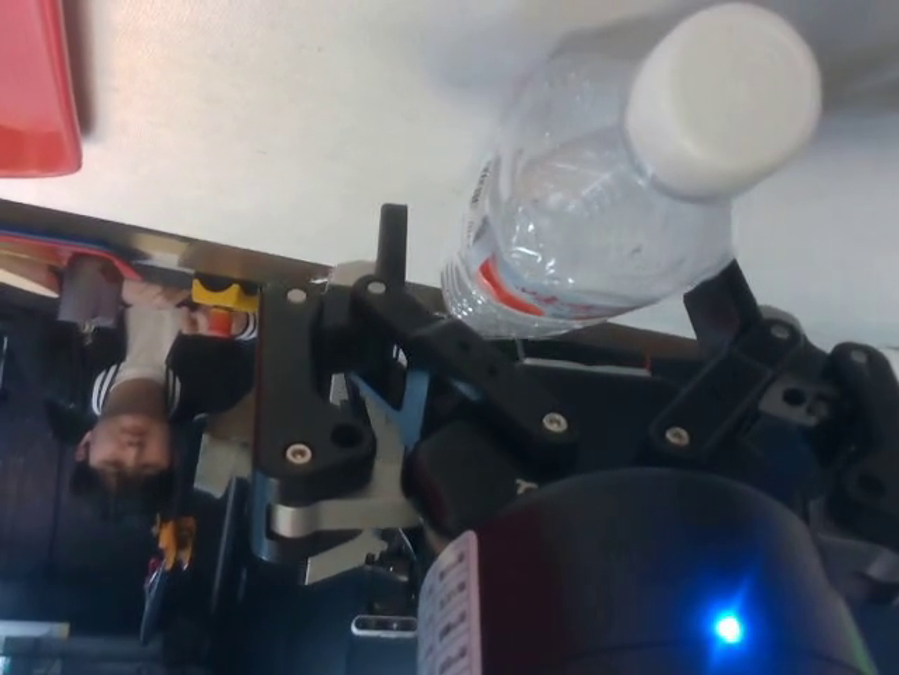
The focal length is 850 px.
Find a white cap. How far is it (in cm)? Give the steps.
Pixel: (725, 92)
Edge pixels: (666, 38), (780, 164)
Apparent span = sqrt((780 - 666)**2 + (164 - 38)**2) = 170 px
Real span ~ 3.0 cm
Distance from the camera = focal length * real span / apparent span = 850 * 3.0 / 170 = 15.0 cm
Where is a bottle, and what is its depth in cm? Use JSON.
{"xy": [615, 169], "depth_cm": 17.9}
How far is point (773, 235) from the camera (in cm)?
37.8
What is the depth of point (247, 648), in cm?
384.1
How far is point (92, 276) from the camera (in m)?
1.257
